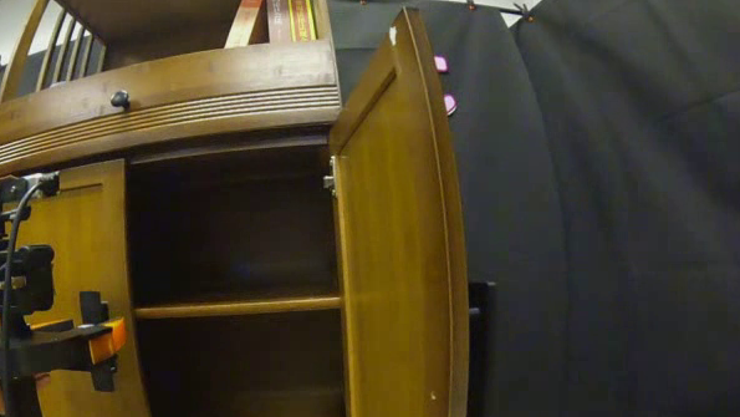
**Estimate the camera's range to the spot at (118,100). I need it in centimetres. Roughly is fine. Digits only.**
44

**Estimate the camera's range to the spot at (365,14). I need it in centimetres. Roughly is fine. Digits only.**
114

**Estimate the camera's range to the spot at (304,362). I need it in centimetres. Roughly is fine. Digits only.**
80

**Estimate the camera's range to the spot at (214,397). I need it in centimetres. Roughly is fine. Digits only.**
74

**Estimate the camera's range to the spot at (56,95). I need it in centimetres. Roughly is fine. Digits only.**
45

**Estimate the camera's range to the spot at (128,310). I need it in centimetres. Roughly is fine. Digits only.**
42

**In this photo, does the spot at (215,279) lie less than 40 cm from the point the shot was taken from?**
no

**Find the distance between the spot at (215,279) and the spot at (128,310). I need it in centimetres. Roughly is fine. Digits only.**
39

